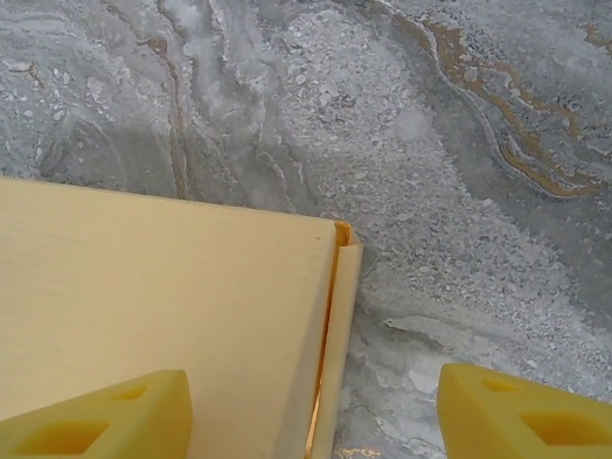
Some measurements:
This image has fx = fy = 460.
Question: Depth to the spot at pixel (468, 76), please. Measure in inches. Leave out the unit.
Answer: 6.6

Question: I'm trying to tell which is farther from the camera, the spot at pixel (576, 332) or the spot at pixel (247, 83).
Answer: spot at pixel (247, 83)

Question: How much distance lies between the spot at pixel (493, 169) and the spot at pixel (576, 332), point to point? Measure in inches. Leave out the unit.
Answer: 2.5

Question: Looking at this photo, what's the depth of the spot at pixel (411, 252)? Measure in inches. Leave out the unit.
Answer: 6.7

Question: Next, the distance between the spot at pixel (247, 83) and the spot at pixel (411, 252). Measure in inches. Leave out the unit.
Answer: 3.7

